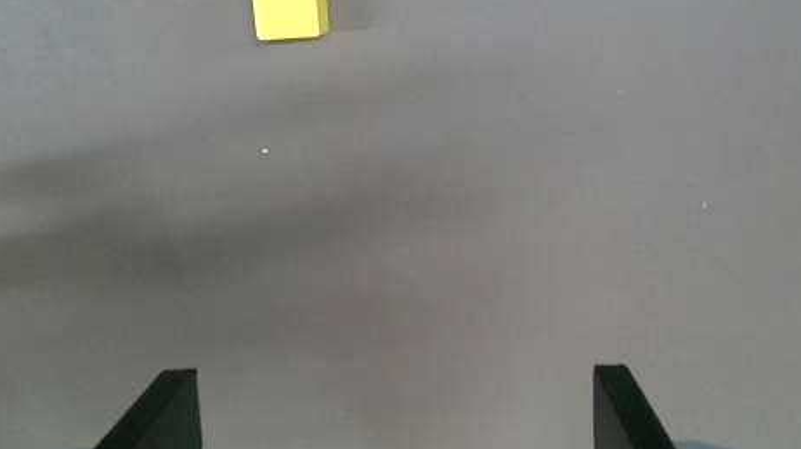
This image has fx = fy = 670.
Relative to the hand, does the block located at (290, 4) fall on the left or right?
[A] left [B] right
A

need the TCP aimed at the block located at (290, 4), camera frame up or down?
[A] up [B] down
A

The block located at (290, 4) is how far from the camera?
[A] 41.6 in [B] 177.6 in [C] 20.1 in [D] 85.9 in
C

